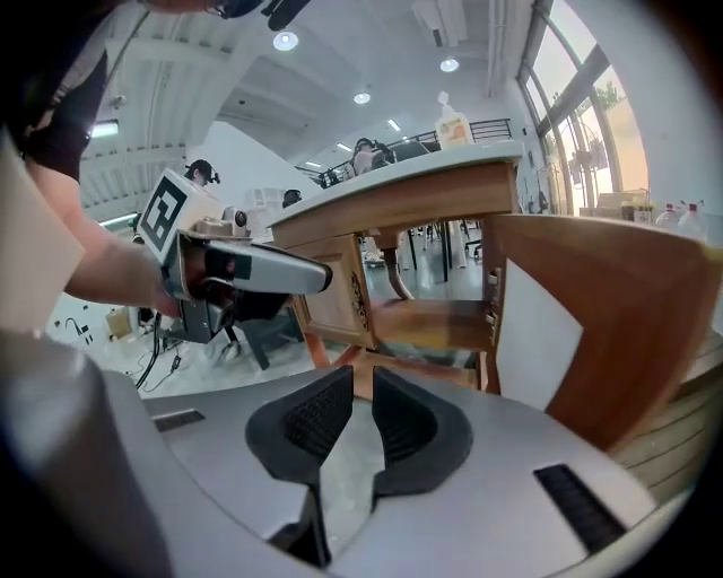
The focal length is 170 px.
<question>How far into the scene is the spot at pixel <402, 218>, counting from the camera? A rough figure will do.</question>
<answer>Maybe 28 cm.</answer>
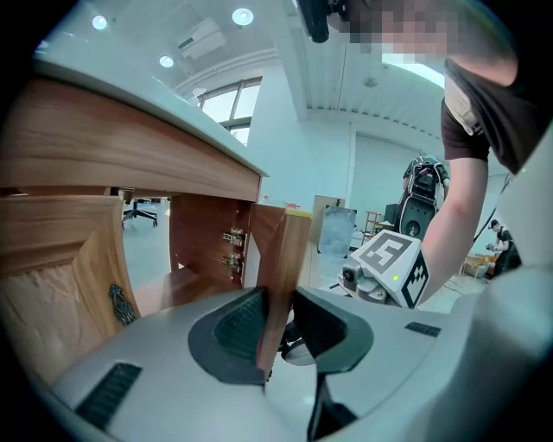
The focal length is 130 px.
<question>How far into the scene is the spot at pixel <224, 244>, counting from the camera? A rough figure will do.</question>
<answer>Maybe 37 cm.</answer>
